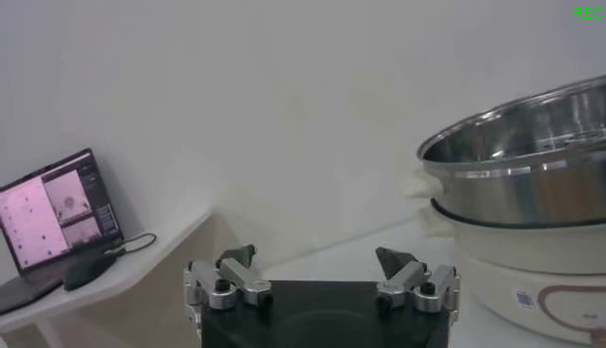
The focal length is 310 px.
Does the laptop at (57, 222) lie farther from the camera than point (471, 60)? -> yes
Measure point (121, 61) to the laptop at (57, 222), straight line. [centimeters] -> 49.1
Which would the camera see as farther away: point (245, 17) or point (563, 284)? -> point (245, 17)
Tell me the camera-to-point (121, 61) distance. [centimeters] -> 79.2
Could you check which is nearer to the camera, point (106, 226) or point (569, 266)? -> point (569, 266)
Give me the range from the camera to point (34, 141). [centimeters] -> 88.5
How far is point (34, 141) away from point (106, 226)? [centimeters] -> 33.6
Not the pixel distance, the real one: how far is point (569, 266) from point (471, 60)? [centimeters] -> 50.1
